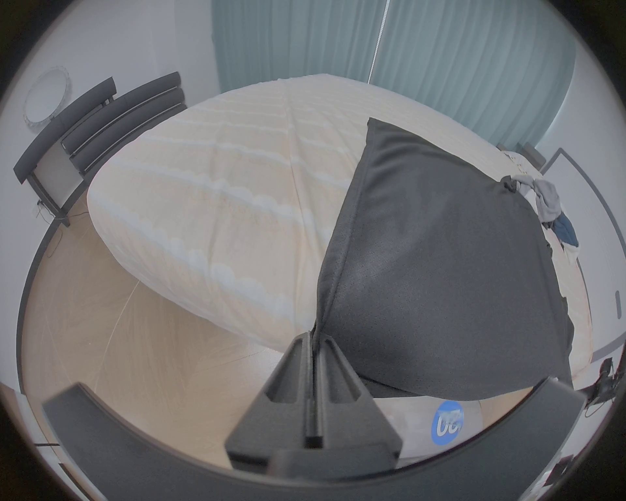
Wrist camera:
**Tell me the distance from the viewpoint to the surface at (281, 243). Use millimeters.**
Roughly 133 mm from the viewpoint.

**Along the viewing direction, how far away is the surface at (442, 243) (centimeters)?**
The depth is 15.7 cm.

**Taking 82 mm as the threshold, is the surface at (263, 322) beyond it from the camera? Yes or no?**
yes

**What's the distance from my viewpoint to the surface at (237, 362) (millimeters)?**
About 400 mm from the camera.

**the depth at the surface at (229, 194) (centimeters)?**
The surface at (229, 194) sits about 15.2 cm away.

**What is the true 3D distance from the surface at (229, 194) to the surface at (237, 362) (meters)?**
Somewhere around 0.465 m.

